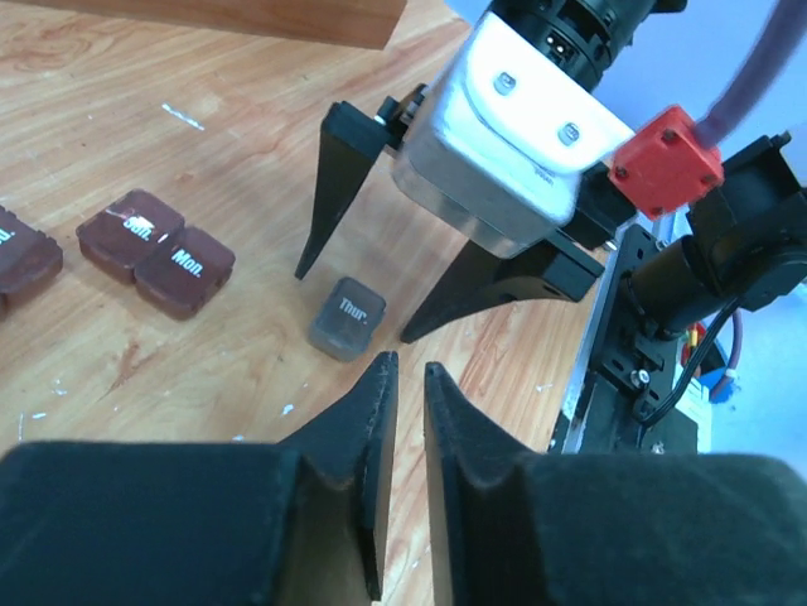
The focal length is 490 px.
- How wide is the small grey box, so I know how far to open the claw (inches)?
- Roughly 1.1 inches
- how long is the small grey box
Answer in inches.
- Roughly 1.6 inches
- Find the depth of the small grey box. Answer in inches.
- Roughly 9.7 inches
